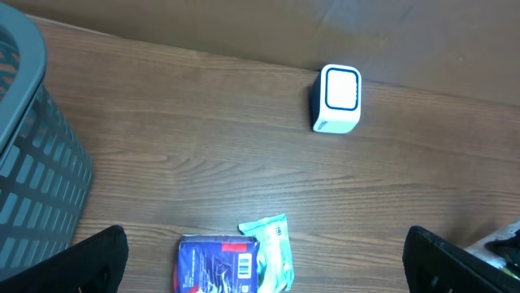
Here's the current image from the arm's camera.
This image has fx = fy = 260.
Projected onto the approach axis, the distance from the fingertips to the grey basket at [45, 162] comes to 17.8cm.
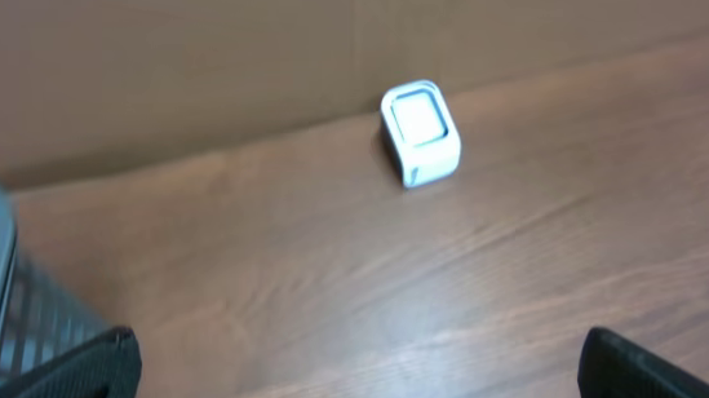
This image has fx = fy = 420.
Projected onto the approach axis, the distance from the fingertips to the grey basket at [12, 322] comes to 14.5cm.
